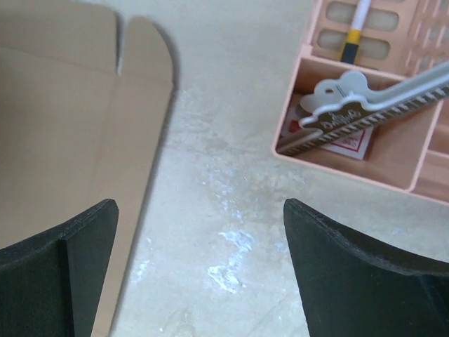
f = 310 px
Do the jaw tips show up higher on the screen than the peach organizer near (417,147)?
No
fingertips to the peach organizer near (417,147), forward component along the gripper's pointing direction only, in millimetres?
43 mm
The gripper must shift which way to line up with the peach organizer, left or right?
Right
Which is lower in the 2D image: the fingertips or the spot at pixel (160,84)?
The fingertips
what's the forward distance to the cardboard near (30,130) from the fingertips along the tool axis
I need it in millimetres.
152 mm
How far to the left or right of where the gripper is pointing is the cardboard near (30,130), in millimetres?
179 mm left
